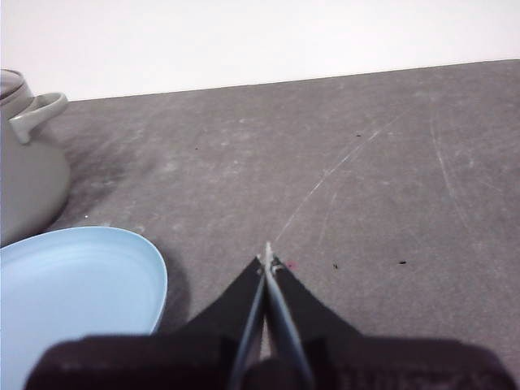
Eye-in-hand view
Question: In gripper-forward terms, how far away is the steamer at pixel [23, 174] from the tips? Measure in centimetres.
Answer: 20.5 cm.

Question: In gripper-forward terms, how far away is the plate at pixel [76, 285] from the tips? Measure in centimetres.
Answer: 13.9 cm.

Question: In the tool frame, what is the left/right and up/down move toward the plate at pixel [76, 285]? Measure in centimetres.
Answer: Left 15.5 cm / down 10.7 cm.

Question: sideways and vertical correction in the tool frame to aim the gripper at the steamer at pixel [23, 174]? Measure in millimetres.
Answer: Left 221 mm / down 32 mm.

